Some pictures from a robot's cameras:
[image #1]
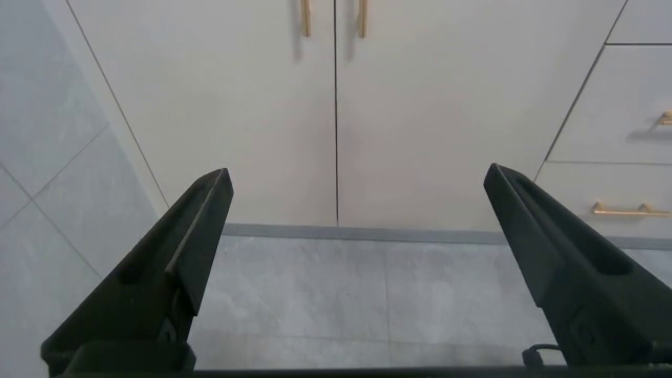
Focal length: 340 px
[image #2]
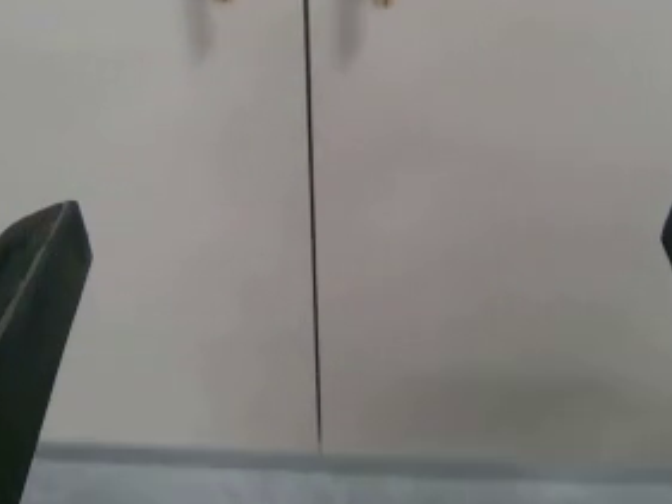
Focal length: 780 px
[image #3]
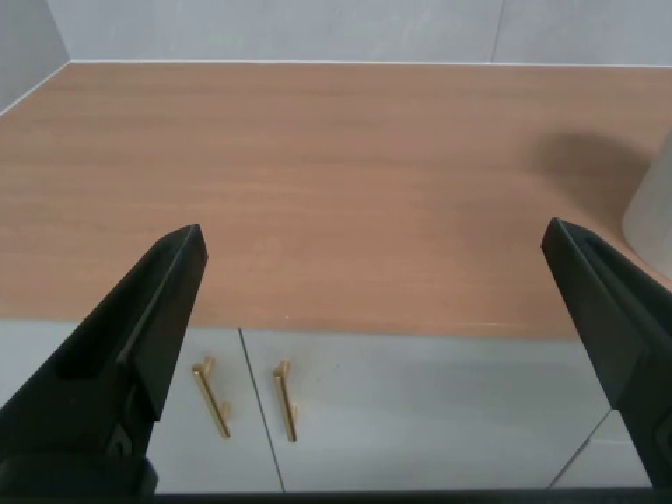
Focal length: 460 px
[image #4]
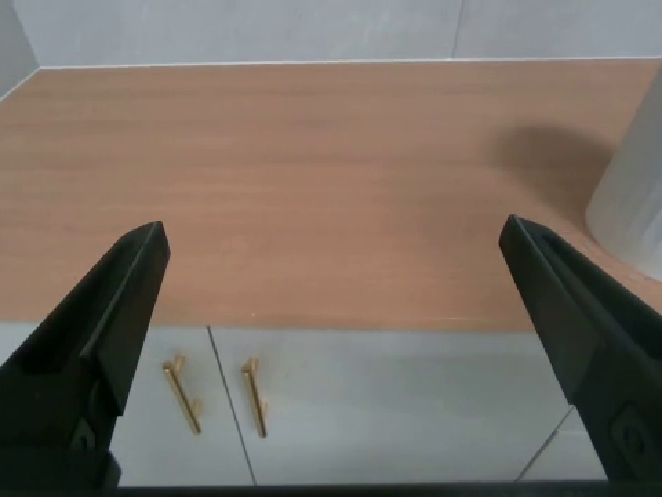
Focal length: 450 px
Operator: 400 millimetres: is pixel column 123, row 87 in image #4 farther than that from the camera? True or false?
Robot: True.
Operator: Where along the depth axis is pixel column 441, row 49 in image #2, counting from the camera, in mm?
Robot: It's about 433 millimetres away.
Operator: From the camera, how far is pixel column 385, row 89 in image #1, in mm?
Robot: The camera is 582 millimetres from pixel column 385, row 89 in image #1.
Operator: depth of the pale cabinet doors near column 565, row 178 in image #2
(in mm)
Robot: Somewhere near 492 millimetres.
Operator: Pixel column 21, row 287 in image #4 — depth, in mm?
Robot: Close to 411 millimetres.
